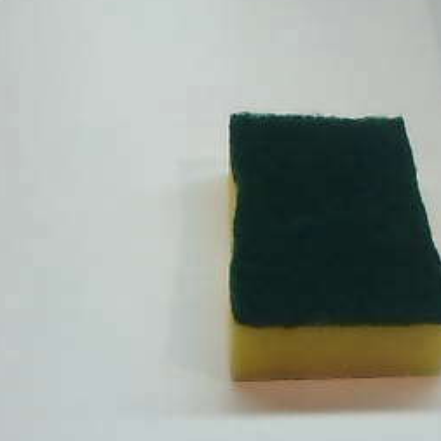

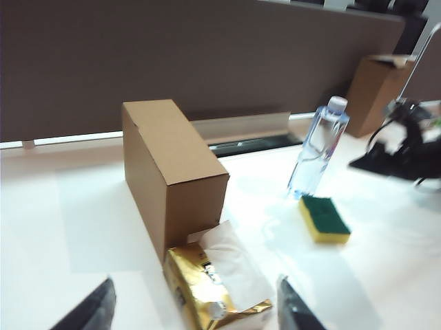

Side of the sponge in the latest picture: right.
